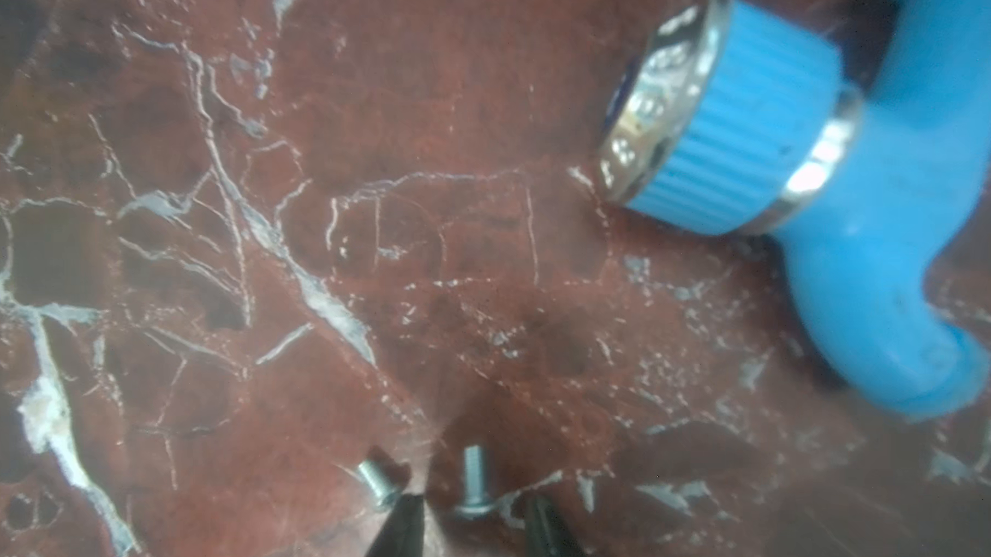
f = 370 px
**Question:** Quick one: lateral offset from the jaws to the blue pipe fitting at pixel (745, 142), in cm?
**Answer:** Looks like 4.5 cm right.

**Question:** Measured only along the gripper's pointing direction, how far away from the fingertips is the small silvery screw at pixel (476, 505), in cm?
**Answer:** That'd be 0.6 cm.

